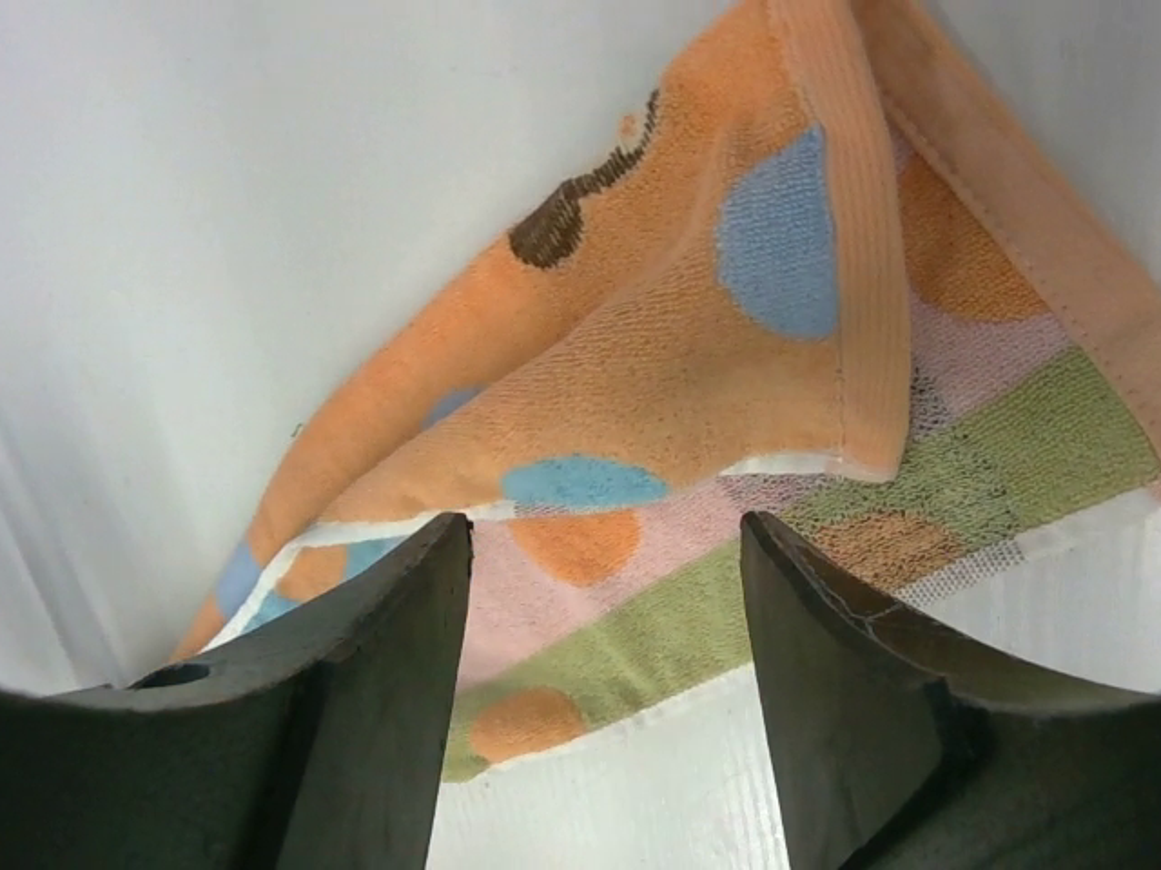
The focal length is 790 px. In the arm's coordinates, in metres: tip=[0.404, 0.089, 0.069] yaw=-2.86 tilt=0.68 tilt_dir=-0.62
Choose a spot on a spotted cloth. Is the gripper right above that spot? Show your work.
Spotted cloth: at (699, 345)
Going straight down, the gripper lands at: (691, 446)
Gap right in the image ~ 0.000 m
Gap up in the image ~ 0.024 m
Image right, in the arm's axes = (cos(yaw), sin(yaw)) = (cos(-2.86), sin(-2.86)) = (-0.961, -0.278)
Image up, in the arm's axes = (-sin(yaw), cos(yaw)) = (0.278, -0.961)
Move = gap right * image right + gap up * image up = 0.000 * (-0.961, -0.278) + 0.024 * (0.278, -0.961) = (0.007, -0.023) m
New position = tip + move = (0.404, 0.089) + (0.007, -0.023) = (0.411, 0.066) m
Distance to move = sqrt(0.007**2 + (-0.023)**2) = 0.024 m
Lined up (within 0.02 m)? 0.024 >= 0.02, so no
